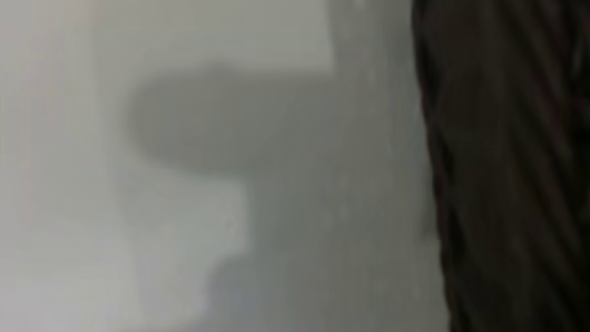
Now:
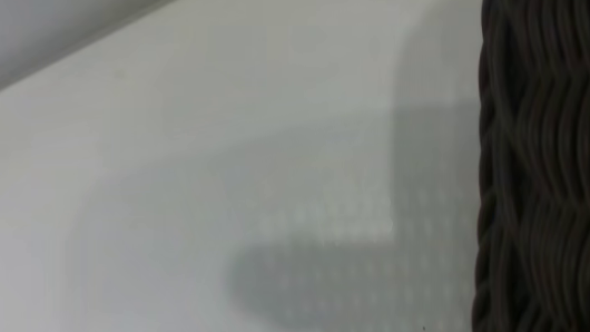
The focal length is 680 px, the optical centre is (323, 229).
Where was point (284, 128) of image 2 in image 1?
out of view
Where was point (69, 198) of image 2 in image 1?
out of view
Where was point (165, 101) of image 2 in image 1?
out of view
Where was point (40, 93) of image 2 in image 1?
out of view
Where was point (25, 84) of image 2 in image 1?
out of view
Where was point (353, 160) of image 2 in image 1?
out of view
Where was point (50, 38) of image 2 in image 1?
out of view
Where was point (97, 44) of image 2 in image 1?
out of view
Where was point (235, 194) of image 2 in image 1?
out of view
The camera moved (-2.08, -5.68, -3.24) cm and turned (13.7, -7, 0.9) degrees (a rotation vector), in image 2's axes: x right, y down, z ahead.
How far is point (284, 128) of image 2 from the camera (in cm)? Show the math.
In image 1: out of view, so can't triangulate
Depth by eye ≈ 26.1 cm
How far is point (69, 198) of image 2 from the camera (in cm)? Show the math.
In image 1: out of view, so can't triangulate
Depth by eye ≈ 26.1 cm
